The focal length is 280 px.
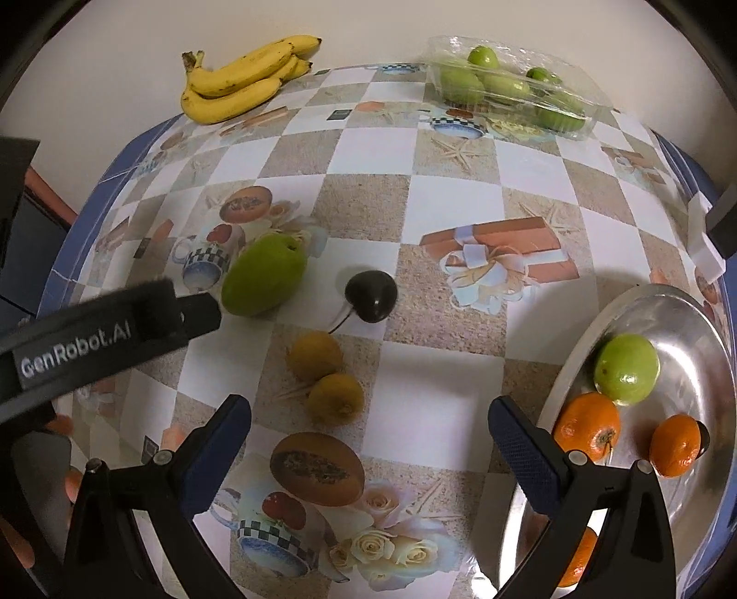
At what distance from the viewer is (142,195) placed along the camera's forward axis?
10.13 inches

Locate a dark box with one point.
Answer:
[722,217]

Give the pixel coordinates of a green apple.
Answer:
(626,367)

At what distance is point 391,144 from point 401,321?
0.149m

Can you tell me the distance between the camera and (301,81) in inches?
11.30

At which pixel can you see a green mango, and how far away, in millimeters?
(264, 275), 141 millimeters

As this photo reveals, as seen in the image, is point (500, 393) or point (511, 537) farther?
point (500, 393)

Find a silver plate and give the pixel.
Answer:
[704,323]

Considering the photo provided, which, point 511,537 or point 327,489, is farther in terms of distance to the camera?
point 327,489

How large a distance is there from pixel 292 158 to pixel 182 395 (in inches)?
8.17

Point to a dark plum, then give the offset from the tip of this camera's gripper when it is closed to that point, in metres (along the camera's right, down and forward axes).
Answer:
(372, 295), offset (0.001, -0.047, 0.010)

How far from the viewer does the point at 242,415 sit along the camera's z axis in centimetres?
9.9

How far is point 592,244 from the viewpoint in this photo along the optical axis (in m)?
0.145

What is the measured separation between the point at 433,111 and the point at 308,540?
13.47 inches

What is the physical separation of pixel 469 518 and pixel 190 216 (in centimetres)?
30.9

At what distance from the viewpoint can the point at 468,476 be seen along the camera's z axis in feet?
0.387

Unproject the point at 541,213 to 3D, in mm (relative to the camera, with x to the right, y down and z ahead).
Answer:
(120, -71, 159)

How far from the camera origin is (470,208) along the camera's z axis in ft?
0.548

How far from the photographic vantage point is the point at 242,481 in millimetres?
132

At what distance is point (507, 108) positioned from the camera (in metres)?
0.189

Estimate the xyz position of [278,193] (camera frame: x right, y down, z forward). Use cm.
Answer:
(-7.0, -9.7, 20.0)
